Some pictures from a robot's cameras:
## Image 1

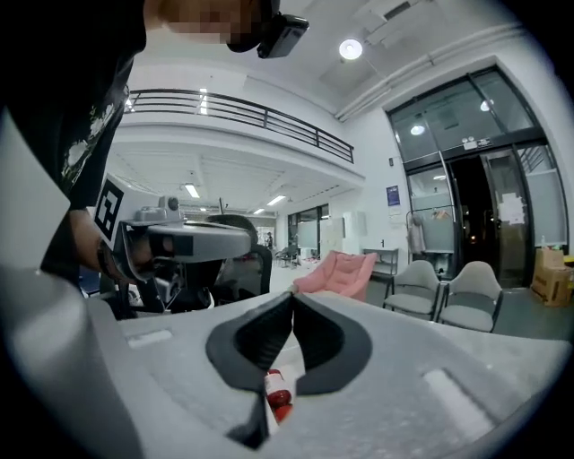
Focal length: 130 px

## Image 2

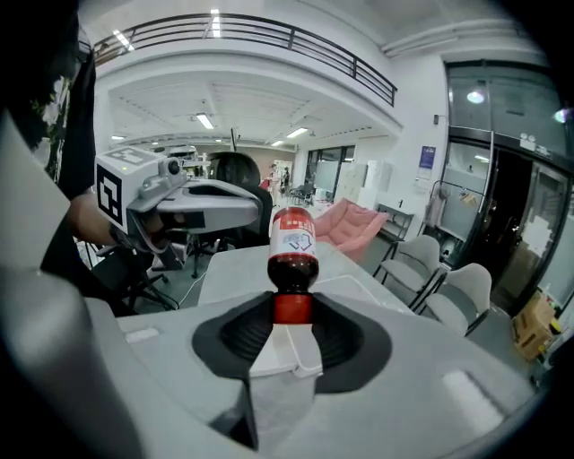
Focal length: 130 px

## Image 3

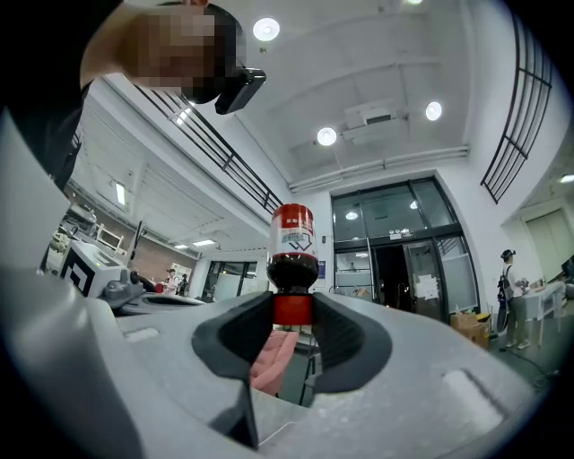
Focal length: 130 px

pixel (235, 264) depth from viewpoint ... 5.31 metres
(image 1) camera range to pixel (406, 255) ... 2.47 metres
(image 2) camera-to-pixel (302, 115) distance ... 2.75 metres
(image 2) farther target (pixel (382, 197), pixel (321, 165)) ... Pixel (321, 165)
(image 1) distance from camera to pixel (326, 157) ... 2.73 metres
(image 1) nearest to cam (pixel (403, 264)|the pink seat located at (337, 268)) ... The pink seat located at (337, 268)
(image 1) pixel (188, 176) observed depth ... 2.97 metres
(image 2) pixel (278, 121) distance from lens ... 3.47 metres
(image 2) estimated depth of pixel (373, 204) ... 2.94 metres
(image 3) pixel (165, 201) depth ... 2.51 metres
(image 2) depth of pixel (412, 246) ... 1.16 metres
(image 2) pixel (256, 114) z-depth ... 3.01 metres
